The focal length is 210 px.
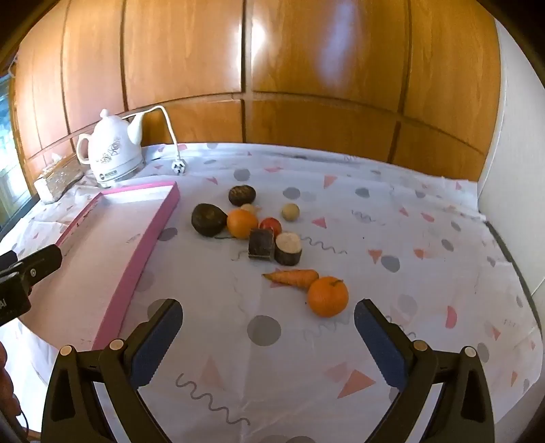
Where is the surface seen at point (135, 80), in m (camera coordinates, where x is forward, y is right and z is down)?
(0.380, -0.377, -0.446)

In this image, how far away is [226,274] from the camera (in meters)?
0.223

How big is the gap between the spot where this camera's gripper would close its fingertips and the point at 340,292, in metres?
0.080

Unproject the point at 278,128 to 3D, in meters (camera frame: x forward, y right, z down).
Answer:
(0.463, 0.026, -0.266)

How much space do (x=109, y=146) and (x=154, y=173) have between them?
14.3cm

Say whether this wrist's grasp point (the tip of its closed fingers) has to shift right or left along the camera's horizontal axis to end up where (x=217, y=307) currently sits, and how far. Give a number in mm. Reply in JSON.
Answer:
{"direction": "left", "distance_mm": 50}

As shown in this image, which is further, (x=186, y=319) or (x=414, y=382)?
(x=186, y=319)

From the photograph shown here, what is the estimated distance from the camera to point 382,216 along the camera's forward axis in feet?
1.058

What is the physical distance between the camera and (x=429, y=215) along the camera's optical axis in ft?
1.091

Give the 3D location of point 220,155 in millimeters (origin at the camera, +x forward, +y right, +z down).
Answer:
(482, -117, -201)

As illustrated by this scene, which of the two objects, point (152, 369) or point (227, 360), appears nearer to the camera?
point (152, 369)

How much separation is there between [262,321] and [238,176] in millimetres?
279

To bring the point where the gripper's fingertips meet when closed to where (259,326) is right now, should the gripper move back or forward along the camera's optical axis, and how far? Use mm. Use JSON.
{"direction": "forward", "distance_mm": 49}

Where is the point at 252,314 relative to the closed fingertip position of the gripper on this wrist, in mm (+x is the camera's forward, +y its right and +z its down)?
(58, -15, 36)

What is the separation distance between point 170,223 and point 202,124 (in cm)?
33.6

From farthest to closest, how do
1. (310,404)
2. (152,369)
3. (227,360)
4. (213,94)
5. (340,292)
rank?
(213,94), (340,292), (227,360), (310,404), (152,369)

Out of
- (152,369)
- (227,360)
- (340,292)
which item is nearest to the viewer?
(152,369)

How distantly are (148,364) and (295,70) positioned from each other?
1.747ft

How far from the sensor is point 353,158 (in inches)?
18.08

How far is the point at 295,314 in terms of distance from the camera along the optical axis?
0.621 ft

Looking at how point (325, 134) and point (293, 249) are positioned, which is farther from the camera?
point (325, 134)

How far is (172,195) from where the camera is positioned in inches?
11.89

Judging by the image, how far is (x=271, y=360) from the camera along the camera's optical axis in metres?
0.154

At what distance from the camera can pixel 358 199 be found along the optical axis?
1.158 feet

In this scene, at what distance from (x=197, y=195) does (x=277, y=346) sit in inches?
10.75

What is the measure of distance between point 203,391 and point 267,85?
54.7 cm

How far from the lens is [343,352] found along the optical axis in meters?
0.157
